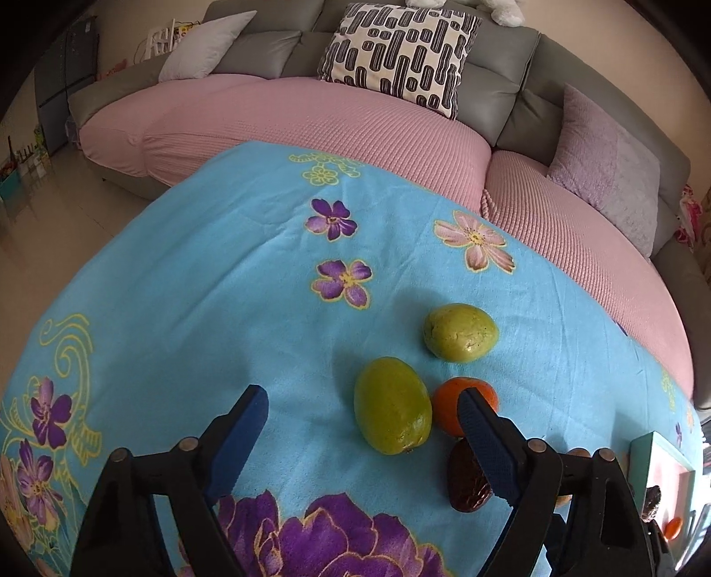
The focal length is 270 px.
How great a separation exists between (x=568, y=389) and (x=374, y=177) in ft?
0.899

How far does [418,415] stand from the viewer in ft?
0.402

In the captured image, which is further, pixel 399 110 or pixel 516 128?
pixel 516 128

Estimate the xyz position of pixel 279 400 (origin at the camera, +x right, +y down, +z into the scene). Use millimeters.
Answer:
(-42, 46, 134)

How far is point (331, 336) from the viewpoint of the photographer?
0.527 ft

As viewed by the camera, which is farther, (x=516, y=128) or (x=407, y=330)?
(x=516, y=128)

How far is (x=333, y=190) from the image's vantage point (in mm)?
233

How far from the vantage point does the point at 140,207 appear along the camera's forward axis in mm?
687

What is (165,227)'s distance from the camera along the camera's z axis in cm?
17.2

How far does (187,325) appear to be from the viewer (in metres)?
0.142

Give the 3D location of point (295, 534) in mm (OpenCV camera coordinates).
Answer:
(-31, 107, 97)

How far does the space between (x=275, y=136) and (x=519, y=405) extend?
0.453 meters

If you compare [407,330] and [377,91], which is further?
[377,91]

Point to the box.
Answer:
(666, 480)

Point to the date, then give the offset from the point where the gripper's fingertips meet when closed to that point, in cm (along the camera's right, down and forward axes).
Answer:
[467, 484], offset (5.5, 5.4, -1.8)

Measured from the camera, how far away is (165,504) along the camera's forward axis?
85 millimetres

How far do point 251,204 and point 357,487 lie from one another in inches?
8.62

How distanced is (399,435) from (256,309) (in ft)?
0.357

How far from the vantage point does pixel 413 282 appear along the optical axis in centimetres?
19.6
